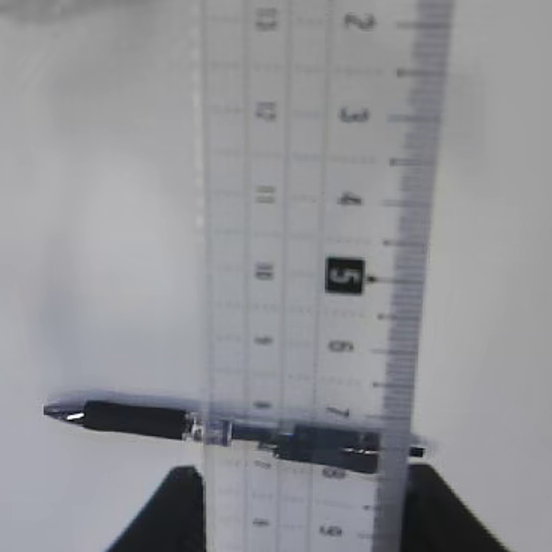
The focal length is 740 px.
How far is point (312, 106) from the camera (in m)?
0.091
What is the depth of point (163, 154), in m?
0.296
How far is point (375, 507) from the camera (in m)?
0.112
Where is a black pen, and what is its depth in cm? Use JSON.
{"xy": [339, 447], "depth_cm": 10.8}
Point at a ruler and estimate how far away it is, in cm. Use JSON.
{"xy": [322, 90], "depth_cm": 9.1}
